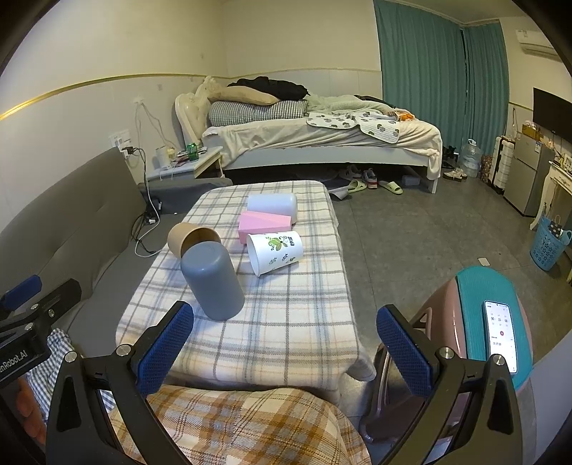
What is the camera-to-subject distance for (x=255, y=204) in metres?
0.460

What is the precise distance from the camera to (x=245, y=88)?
1.589m

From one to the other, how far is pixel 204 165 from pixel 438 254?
1.551 meters

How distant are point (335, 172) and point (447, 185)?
1210mm

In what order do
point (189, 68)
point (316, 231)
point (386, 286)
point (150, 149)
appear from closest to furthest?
point (316, 231), point (386, 286), point (150, 149), point (189, 68)

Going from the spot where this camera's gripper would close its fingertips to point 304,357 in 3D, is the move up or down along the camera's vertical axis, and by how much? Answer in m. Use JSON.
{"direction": "down", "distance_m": 0.110}

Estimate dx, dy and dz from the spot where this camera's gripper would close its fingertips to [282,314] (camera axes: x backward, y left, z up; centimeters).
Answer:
(-17.8, 0.5, -7.1)

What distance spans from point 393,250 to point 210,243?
1098 mm

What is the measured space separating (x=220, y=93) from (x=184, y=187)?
1310 millimetres

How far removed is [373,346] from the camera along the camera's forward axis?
72.4cm

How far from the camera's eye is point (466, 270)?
1.191 ft

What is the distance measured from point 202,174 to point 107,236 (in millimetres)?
803

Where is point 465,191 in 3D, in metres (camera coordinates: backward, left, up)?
(-1.674, -1.860, 0.509)

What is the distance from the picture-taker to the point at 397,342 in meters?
0.081

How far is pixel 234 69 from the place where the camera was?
2.379 metres

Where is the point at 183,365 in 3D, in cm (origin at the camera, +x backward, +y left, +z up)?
(-24.5, 14.0, -17.1)

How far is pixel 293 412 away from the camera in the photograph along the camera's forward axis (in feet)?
0.604

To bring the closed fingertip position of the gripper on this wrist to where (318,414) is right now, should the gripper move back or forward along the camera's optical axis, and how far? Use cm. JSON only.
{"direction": "forward", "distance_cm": 5.7}

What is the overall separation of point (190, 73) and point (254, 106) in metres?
0.799

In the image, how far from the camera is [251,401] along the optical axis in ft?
0.659

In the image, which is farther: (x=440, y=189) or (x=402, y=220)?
(x=440, y=189)

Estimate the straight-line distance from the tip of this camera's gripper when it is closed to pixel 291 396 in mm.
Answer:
164

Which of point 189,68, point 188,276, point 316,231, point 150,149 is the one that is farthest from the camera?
point 189,68

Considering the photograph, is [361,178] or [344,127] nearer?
[344,127]

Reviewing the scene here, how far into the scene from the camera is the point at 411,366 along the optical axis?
0.067 metres

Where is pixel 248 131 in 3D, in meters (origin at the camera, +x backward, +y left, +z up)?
(-1.539, 0.281, 0.840)
